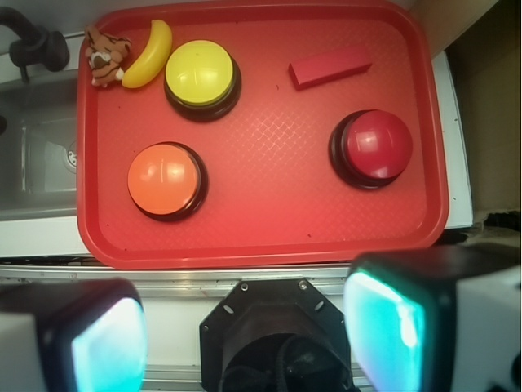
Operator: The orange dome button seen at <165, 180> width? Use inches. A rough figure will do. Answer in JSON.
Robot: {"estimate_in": 3}
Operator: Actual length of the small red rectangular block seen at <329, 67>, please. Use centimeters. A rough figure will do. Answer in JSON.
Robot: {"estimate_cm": 10}
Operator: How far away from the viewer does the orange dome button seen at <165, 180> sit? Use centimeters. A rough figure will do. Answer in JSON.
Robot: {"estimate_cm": 28}
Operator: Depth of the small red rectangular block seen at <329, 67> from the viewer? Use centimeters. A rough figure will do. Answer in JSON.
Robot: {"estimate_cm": 30}
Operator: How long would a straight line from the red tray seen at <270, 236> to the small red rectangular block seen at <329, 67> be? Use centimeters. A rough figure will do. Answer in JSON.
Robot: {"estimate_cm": 20}
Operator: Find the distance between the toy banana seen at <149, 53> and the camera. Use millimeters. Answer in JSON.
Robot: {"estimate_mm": 299}
